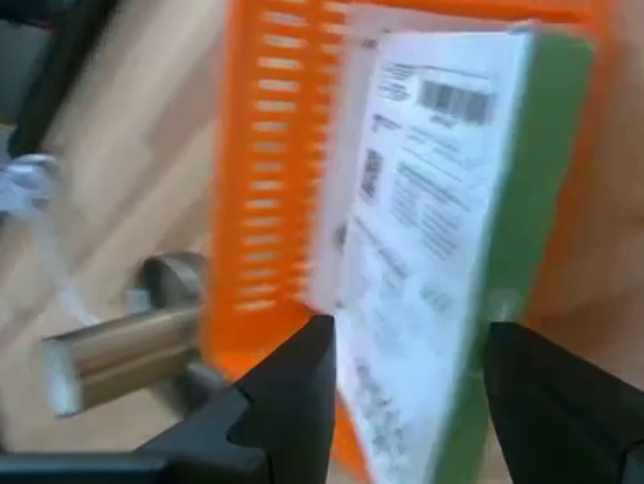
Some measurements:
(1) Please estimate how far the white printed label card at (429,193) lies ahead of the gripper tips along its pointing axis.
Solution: 2.5 centimetres
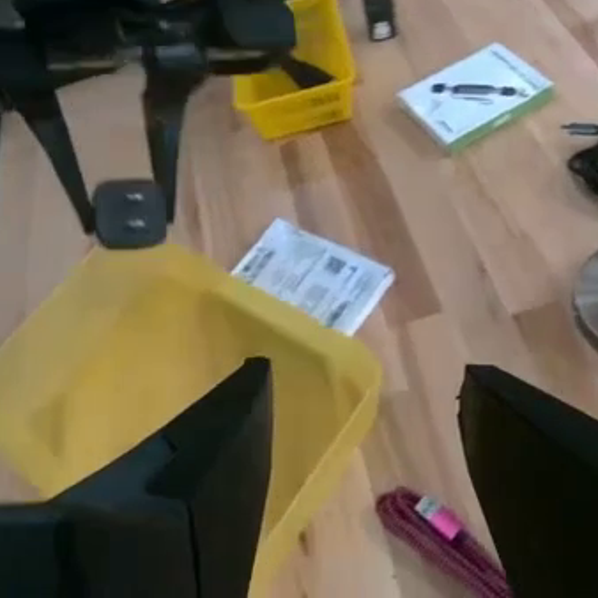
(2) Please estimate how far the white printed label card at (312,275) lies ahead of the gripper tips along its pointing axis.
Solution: 34.0 centimetres
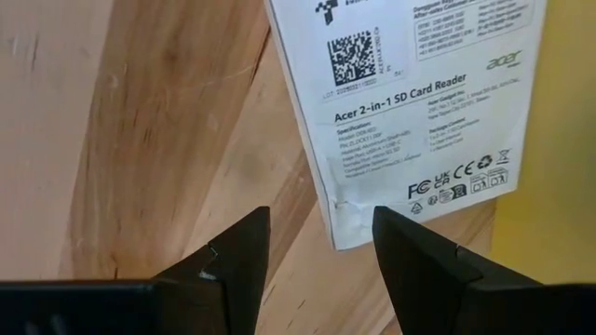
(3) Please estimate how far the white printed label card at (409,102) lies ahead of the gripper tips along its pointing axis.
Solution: 0.7 centimetres
